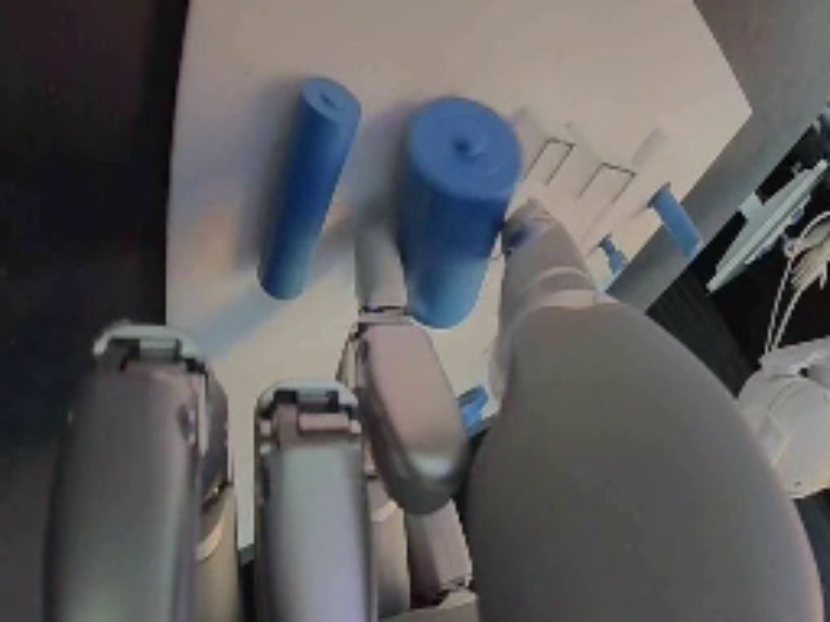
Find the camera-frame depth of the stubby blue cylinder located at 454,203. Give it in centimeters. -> 10.9 centimeters
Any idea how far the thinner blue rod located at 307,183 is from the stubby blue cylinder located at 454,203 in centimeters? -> 3.7 centimeters
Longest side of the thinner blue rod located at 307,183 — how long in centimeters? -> 4.8 centimeters
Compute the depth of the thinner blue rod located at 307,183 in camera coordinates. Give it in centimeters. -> 9.0 centimeters
